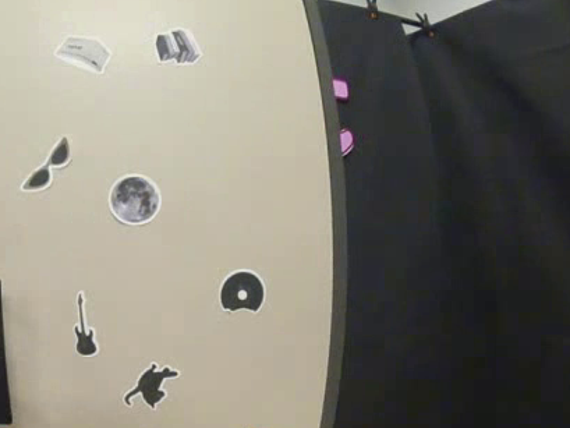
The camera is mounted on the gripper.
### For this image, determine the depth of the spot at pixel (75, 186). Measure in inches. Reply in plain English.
The estimated depth of the spot at pixel (75, 186) from the camera is 12.6 inches.

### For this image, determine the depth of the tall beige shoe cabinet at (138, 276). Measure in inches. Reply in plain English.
The estimated depth of the tall beige shoe cabinet at (138, 276) from the camera is 13.1 inches.

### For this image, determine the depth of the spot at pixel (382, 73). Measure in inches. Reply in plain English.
The estimated depth of the spot at pixel (382, 73) from the camera is 48.1 inches.

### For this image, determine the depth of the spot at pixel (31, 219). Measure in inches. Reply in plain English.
The estimated depth of the spot at pixel (31, 219) from the camera is 11.9 inches.

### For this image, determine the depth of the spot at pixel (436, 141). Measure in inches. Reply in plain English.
The estimated depth of the spot at pixel (436, 141) from the camera is 47.4 inches.

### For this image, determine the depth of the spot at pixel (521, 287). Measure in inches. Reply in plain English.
The estimated depth of the spot at pixel (521, 287) from the camera is 38.6 inches.

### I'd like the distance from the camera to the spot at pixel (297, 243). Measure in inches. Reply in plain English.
The spot at pixel (297, 243) sits 15.4 inches from the camera.

